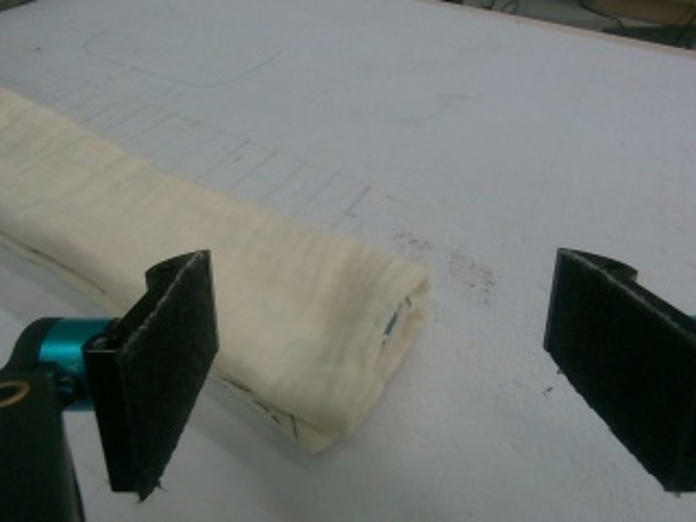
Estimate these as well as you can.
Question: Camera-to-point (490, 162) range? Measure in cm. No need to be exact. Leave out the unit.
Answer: 26

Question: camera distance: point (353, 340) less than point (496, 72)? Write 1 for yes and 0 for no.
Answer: 1

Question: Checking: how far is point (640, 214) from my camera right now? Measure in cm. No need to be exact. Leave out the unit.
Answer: 23

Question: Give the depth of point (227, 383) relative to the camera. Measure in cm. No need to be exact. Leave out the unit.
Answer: 16

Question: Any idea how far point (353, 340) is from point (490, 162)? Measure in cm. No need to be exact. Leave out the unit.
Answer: 16

